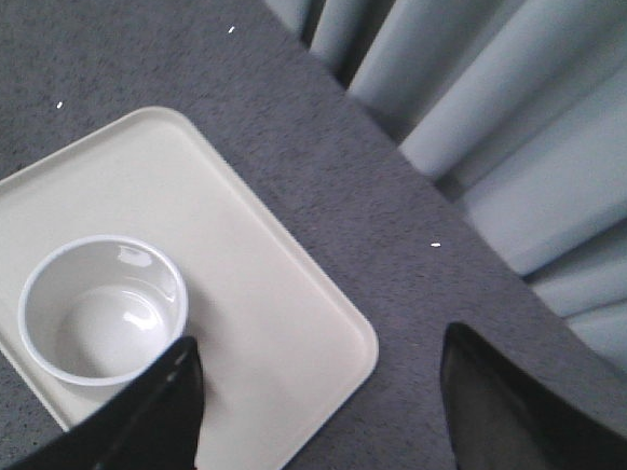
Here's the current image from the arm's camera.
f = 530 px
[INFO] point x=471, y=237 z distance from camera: 53 centimetres
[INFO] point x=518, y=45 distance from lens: 38 centimetres
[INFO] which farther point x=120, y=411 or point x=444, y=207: point x=444, y=207
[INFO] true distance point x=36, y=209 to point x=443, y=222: 36 centimetres
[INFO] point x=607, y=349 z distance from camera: 51 centimetres
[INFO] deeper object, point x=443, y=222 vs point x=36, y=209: point x=443, y=222
